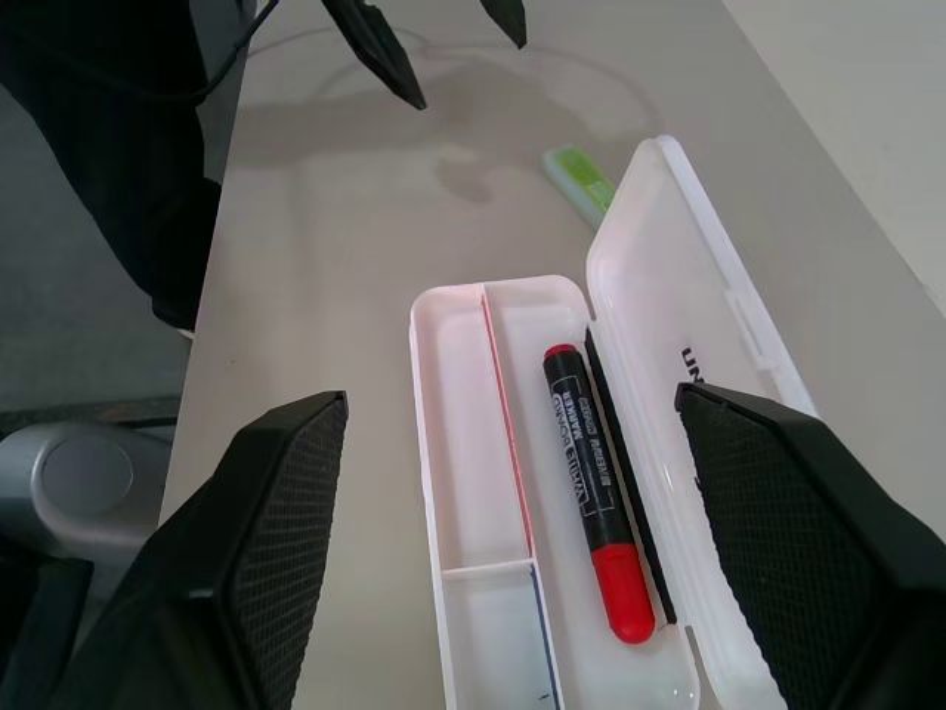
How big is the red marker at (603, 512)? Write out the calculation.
Actual size ≈ 12.3 cm
Opposite edges: (559, 345), (637, 642)
Size in the image = √((637 − 559)² + (642 − 345)²) = 307 px
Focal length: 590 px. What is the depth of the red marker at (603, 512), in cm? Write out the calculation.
Depth = focal length × actual size ÷ size in the image = 590 × 12.3 ÷ 307 = 23.6 cm
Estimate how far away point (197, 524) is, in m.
0.061
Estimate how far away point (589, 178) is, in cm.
35.3
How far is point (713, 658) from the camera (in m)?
0.203
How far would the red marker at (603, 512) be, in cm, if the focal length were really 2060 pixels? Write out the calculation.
Depth = focal length × actual size ÷ size in the image = 2060 × 12.3 ÷ 307 = 82.5 cm
